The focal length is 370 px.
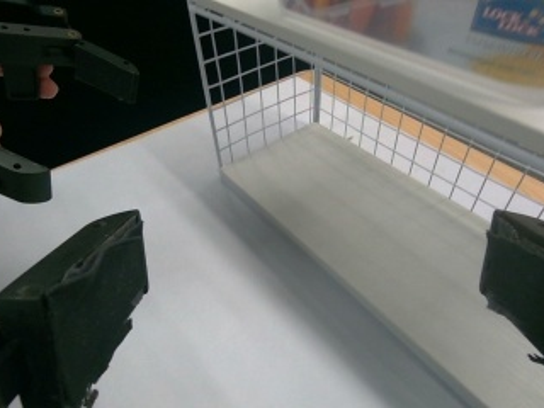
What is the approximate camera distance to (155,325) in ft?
1.033

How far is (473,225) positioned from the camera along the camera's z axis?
348 millimetres

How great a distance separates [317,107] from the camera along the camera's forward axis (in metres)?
0.493

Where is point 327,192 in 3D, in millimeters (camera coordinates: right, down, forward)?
(59, -12, 395)

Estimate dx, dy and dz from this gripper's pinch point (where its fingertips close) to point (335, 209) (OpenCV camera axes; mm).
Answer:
(53, 0, 264)

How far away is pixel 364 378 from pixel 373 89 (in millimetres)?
205

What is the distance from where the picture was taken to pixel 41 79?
0.233 meters

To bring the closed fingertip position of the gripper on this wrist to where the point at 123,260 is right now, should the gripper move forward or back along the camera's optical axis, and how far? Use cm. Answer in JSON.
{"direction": "back", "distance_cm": 3.2}

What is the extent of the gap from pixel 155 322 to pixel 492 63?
29.9 centimetres

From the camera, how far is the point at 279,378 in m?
0.276

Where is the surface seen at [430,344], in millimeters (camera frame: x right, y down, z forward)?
(118, 104, 270)

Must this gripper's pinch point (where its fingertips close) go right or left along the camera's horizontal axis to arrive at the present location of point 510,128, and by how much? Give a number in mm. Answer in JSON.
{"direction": "right", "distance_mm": 84}

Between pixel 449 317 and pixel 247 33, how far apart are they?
0.266 meters

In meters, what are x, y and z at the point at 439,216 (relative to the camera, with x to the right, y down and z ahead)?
(0.165, 0.013, 0.358)

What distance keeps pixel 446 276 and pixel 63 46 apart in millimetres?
327

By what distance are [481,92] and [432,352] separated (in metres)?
0.191

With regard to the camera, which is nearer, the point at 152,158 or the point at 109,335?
the point at 109,335

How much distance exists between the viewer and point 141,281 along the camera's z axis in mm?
88

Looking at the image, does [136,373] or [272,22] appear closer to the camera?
[272,22]

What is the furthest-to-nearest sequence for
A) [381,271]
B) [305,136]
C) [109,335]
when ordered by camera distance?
[305,136] > [381,271] > [109,335]

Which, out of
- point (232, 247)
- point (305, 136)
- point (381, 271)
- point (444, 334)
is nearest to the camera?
point (444, 334)

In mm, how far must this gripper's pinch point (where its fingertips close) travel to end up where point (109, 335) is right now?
61

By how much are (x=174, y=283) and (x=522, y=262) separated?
31.0cm

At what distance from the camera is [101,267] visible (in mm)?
71

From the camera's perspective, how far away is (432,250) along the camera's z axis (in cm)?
33.0

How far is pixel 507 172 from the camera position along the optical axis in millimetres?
426
